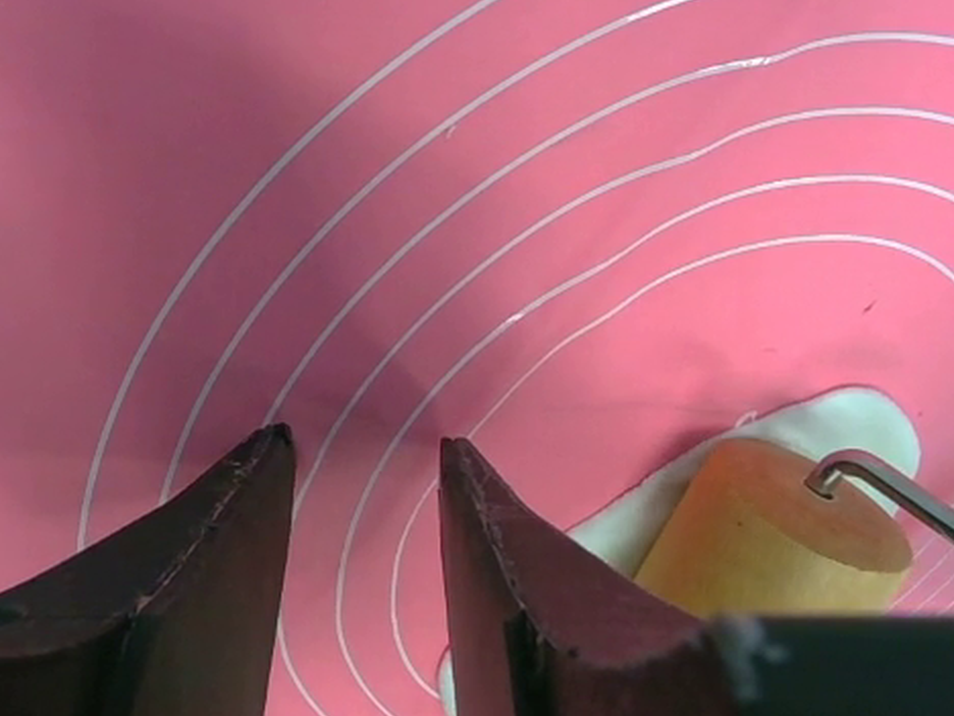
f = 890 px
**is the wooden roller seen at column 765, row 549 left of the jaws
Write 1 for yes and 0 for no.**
0

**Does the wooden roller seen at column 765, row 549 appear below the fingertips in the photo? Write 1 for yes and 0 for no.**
1

